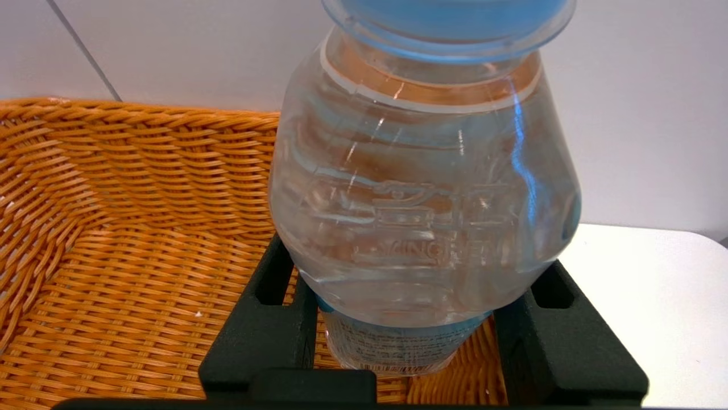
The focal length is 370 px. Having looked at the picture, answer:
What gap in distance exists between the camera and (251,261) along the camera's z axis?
0.239m

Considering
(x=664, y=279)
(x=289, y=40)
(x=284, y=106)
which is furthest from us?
(x=664, y=279)

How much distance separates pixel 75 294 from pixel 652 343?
1.146ft

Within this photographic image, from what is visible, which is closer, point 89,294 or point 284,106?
point 284,106

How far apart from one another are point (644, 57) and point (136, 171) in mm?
277

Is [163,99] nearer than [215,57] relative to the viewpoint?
No

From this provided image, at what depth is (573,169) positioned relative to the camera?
229 mm

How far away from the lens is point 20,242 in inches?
8.44

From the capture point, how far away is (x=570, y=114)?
19.5 cm

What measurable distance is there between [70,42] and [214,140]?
0.079 metres

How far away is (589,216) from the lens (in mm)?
265

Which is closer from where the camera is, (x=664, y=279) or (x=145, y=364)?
(x=145, y=364)

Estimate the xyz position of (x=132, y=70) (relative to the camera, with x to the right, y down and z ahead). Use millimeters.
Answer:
(-122, -72, 191)

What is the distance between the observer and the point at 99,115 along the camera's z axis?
20.1cm

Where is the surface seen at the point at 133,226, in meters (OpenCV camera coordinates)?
(-0.160, 0.013, 0.251)

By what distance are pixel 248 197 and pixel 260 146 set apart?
3.9cm

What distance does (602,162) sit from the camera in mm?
222

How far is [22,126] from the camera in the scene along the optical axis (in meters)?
0.205

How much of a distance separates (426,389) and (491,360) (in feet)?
0.176

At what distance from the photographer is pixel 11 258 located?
0.691 ft

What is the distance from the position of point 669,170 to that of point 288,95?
0.230m

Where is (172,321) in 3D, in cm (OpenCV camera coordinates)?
(-11.4, 6.7, 21.4)

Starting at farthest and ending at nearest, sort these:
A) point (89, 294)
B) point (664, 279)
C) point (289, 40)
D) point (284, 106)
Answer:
point (664, 279) → point (89, 294) → point (284, 106) → point (289, 40)
